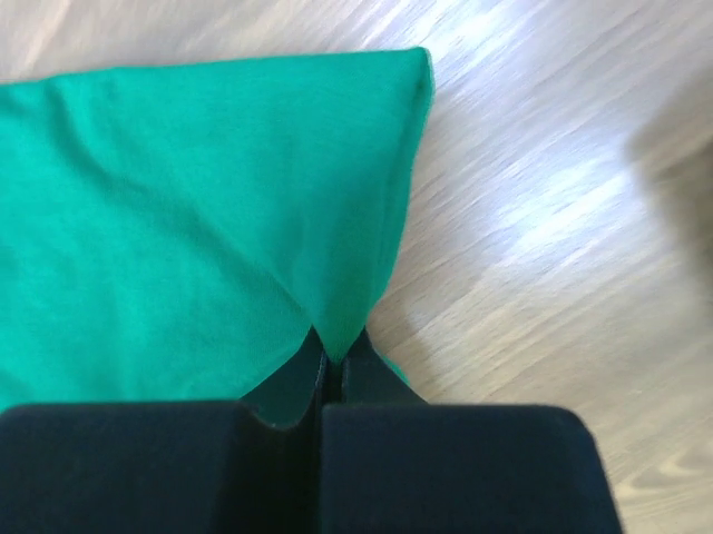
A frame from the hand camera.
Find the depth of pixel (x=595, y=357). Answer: 7.1 in
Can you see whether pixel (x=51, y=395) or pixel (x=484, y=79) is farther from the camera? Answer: Pixel (x=51, y=395)
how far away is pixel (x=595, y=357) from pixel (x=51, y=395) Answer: 9.3 in
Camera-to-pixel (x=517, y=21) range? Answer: 5.6 in
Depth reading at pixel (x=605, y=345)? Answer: 7.0 in
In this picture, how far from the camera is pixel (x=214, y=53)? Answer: 5.9 in
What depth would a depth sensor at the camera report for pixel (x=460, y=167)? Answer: 6.2 in
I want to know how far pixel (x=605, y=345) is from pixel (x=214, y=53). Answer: 7.3 in
